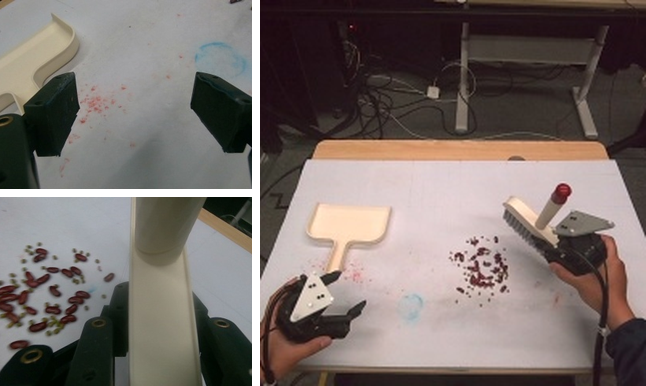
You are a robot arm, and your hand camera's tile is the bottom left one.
Hey, which is nearer the camera, the spot at [177, 376] or the red kidney beans at pixel [54, 292]?
the spot at [177, 376]

Where along the depth axis is the spot at [64, 350], counting from the camera?
0.069 metres

Measured from the camera, is the spot at [45, 302] farther than the spot at [23, 374]? (Y/N)
Y

Distance from camera to the spot at [123, 353]: does it exceed 0.1 metres? (Y/N)
N

How far apart are the spot at [45, 302] and the red kidney beans at pixel [54, 292] in real space, point to point?
0.014 metres

What is the distance between the spot at [123, 353] and the spot at [177, 376], measured point to point?
0.024 metres

Depth of the spot at [203, 275] minus depth of the spot at [61, 276]?
0.040 metres

